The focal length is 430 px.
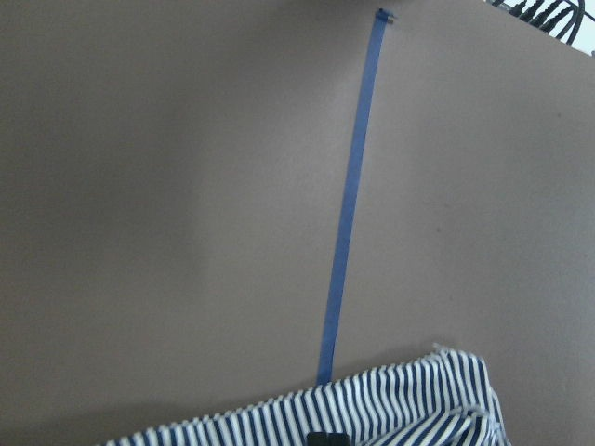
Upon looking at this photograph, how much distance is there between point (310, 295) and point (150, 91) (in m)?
0.157

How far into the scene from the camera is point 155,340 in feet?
0.768

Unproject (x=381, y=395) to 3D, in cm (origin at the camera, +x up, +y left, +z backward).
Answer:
(-10.7, -5.2, -27.1)

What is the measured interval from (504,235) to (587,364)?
127mm

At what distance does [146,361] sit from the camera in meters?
0.231

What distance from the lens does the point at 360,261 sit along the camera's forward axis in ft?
0.945

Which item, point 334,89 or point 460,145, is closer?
point 334,89

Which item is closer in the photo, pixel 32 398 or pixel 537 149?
pixel 32 398

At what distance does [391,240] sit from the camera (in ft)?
0.982

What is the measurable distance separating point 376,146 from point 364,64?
61 mm

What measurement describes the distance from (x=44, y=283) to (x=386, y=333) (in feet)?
0.667

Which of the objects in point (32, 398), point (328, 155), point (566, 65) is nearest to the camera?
point (32, 398)

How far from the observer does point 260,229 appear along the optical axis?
267 millimetres

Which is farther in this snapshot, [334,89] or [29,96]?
[334,89]

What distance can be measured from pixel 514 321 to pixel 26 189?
334 millimetres

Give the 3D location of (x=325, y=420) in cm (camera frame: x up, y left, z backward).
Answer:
(-11.5, -1.6, -25.5)

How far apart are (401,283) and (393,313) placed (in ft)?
0.069

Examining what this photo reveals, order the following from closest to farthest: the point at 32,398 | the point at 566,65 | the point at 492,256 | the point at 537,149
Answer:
the point at 32,398 < the point at 492,256 < the point at 537,149 < the point at 566,65

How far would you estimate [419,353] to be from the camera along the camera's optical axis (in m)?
0.293

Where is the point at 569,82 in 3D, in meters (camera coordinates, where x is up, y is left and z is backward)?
(0.130, -0.245, -0.389)

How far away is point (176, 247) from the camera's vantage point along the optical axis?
246 millimetres

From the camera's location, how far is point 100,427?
219 mm

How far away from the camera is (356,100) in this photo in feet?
1.006
